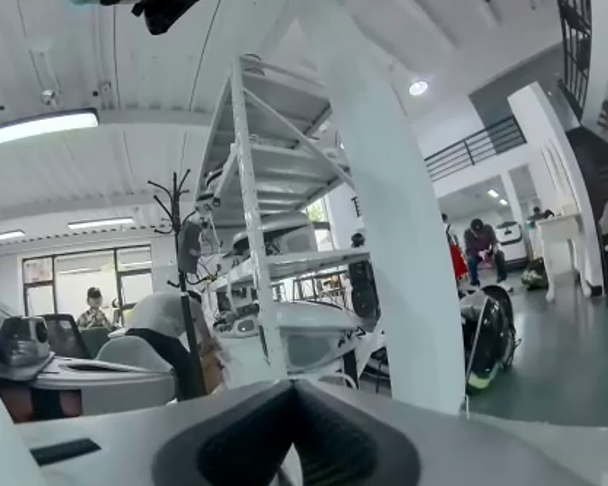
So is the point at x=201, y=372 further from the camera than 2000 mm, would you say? No.
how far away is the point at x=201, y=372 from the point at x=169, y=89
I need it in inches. The point at x=169, y=89 and the point at x=201, y=372 are 89.8 in apart.
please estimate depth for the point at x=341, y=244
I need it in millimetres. The z-distance from the camera to the point at x=341, y=244 is 5675 mm.
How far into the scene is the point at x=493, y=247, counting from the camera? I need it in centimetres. The point at x=493, y=247 appears at a camera distance of 223.6 cm.
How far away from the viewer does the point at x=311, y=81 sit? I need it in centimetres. The range from the camera to the point at x=311, y=81 is 99.0 cm.
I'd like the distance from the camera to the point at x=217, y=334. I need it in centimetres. The point at x=217, y=334 lies at roughly 134.7 cm from the camera.
